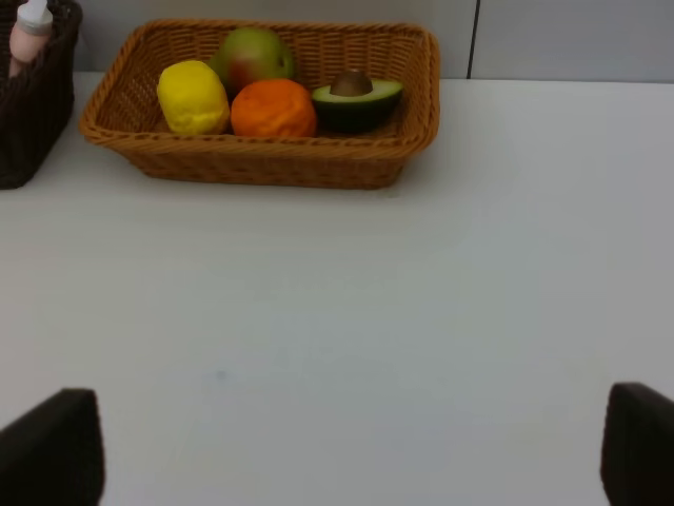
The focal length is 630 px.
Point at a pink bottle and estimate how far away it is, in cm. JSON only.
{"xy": [31, 32], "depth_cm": 55.4}
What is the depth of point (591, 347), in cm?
44.3
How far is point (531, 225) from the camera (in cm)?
52.6
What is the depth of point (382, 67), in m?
0.629
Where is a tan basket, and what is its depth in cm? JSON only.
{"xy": [264, 162], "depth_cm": 53.0}
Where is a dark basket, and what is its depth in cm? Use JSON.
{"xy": [32, 117], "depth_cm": 55.1}
